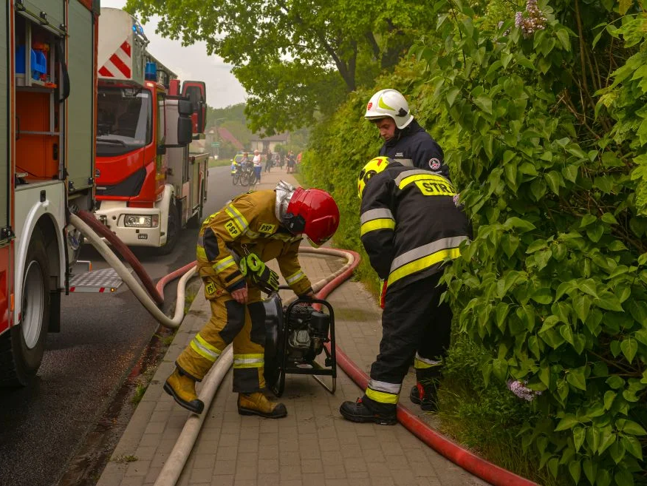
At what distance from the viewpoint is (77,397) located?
5.79 m

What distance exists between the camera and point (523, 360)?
3.53 m

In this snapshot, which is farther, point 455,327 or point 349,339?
point 349,339

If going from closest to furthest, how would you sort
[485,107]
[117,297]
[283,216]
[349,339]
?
[485,107]
[283,216]
[349,339]
[117,297]

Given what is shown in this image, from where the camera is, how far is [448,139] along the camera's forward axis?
21.5ft

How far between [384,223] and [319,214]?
42cm

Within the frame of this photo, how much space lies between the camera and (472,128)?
12.0 ft

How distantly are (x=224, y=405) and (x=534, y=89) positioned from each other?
2940mm

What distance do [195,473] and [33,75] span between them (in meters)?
3.28

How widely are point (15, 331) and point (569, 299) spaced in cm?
384

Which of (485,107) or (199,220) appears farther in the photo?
(199,220)

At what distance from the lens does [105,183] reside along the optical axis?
11.6 m

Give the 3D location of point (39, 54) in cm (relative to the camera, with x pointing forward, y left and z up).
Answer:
(602, 211, 140)

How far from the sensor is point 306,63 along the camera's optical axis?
28.8 meters

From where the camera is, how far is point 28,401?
5649 millimetres

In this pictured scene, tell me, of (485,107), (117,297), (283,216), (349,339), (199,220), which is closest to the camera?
(485,107)

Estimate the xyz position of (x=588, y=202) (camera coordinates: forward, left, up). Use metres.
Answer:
(3.64, -1.17, 0.18)

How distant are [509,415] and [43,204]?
3583mm

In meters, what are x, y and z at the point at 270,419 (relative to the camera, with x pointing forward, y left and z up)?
(5.19, 0.34, -1.12)

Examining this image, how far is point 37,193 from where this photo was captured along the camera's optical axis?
580 centimetres

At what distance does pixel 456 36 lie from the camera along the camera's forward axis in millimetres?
3726

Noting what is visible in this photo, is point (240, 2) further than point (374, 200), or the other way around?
point (240, 2)

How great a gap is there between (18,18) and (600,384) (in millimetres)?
4390
